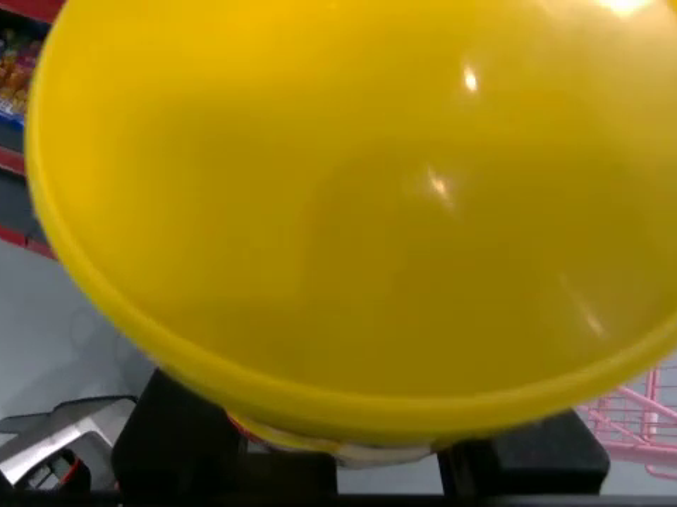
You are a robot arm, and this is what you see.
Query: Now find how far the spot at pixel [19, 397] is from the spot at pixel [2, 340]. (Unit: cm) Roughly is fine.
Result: It's about 16 cm.
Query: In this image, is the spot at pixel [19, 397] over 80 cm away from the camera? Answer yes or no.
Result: Yes
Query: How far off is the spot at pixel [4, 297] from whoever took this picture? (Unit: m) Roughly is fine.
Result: 1.16 m from the camera.
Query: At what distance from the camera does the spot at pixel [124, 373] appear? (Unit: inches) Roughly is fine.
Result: I'd say 44 in.
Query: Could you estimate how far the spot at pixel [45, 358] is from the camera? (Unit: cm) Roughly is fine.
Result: Close to 111 cm.
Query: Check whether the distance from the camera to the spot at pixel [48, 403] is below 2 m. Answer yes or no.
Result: Yes
